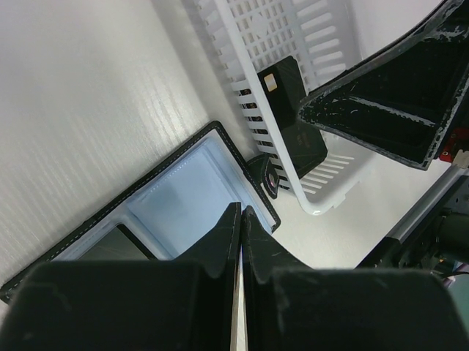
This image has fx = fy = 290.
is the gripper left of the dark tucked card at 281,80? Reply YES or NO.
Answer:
YES
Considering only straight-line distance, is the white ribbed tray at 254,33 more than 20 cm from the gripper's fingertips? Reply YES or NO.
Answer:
NO
